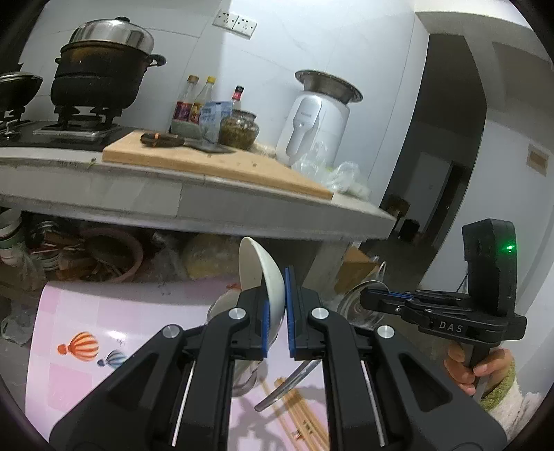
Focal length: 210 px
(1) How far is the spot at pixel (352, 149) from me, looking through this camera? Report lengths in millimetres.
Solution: Depth: 1148 mm.
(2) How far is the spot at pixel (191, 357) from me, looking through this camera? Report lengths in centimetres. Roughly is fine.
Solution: Looks like 6 cm.
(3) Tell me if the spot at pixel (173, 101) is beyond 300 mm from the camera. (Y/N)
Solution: Y
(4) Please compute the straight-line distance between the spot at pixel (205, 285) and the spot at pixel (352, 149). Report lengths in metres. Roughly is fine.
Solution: roughly 1.07 m
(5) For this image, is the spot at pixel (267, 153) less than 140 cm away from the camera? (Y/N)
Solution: Y
